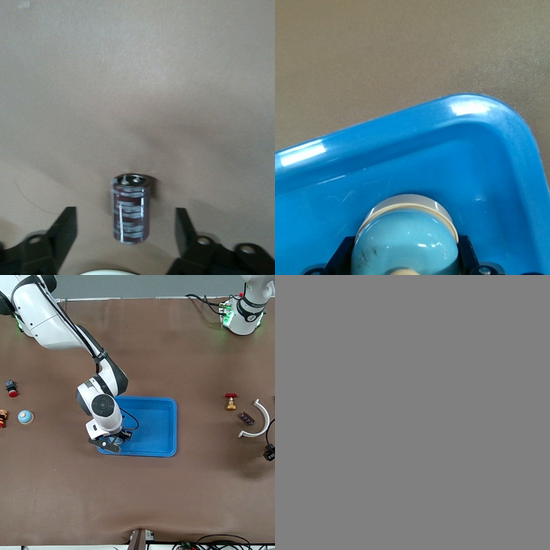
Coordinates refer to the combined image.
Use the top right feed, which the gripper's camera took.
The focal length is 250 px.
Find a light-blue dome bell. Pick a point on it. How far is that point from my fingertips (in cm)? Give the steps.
Where the fingertips would meet: pixel (406, 246), depth ~ 16.4 cm
Light-blue dome bell: pixel (405, 258), depth ~ 11.8 cm
Forward = object depth - fingertip depth = 11.8 - 16.4 = -4.6 cm
Right of the fingertips ~ 0.3 cm
Down from the fingertips ~ -1.1 cm
Straight-line distance = sqrt(forward**2 + right**2 + down**2) = sqrt((-4.6)**2 + 0.3**2 + (-1.1)**2) = 4.7 cm
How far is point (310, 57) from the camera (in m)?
0.151
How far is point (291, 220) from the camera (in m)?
0.159
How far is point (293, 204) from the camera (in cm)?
15.7
